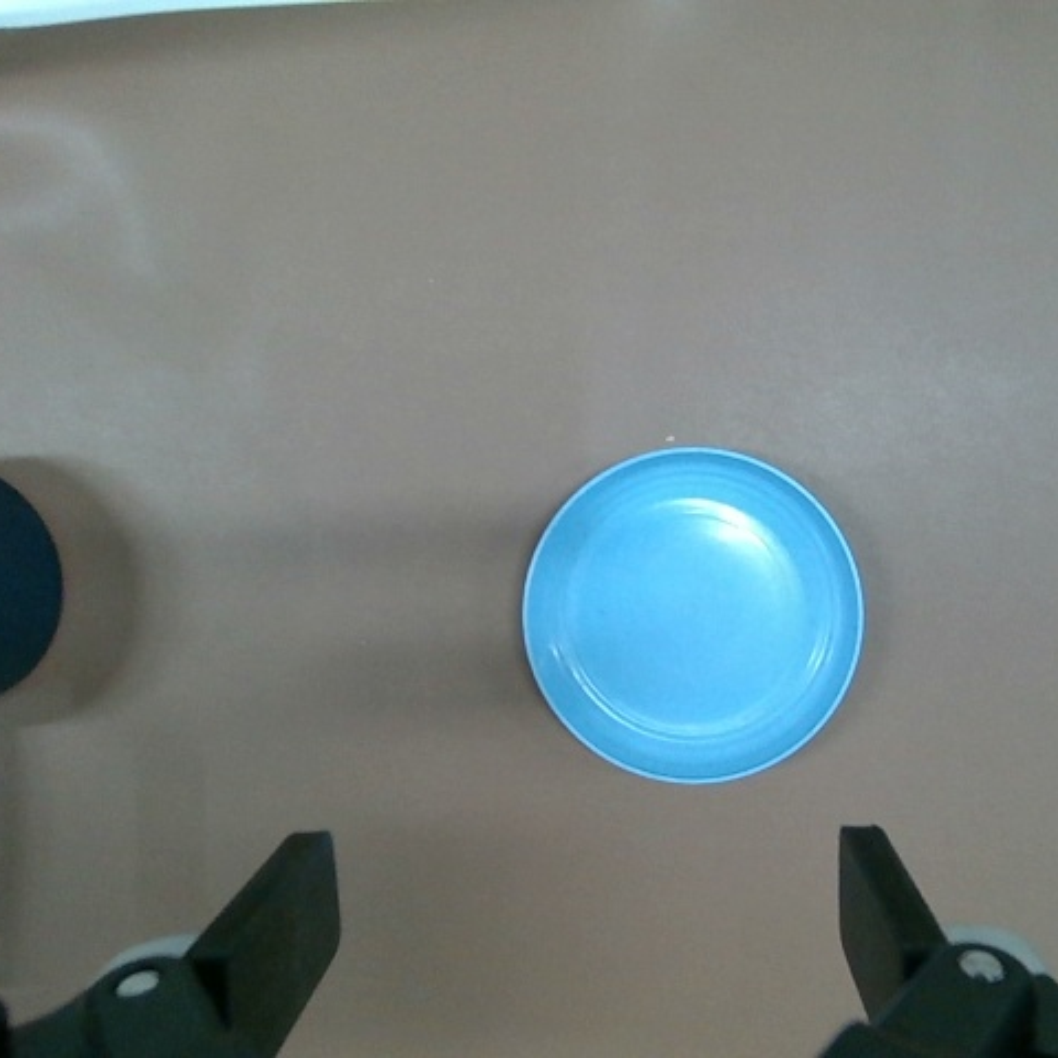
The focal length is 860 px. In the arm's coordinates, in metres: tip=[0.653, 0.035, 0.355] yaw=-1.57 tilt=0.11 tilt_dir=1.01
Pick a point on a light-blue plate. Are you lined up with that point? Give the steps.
Light-blue plate: pixel (695, 605)
Where the gripper would land: (678, 600)
Error right in the picture ≈ 0.010 m
Error up in the picture ≈ -0.003 m
Picture right, in the arm's axes = (cos(yaw), sin(yaw)) = (cos(-1.57), sin(-1.57)) = (0.001, -1.000)
Picture up, in the arm's axes = (-sin(yaw), cos(yaw)) = (1.000, 0.001)
Move = error right * picture right + error up * picture up = 0.010 * (0.001, -1.000) + (-0.003) * (1.000, 0.001) = (-0.003, -0.010) m
Target = tip + move = (0.653, 0.035) + (-0.003, -0.010) = (0.650, 0.025) m
Distance to move = sqrt((-0.003)^2 + (-0.010)^2) = 0.010 m
Lined up (within 0.02 m)? 0.010 < 0.02, so yes
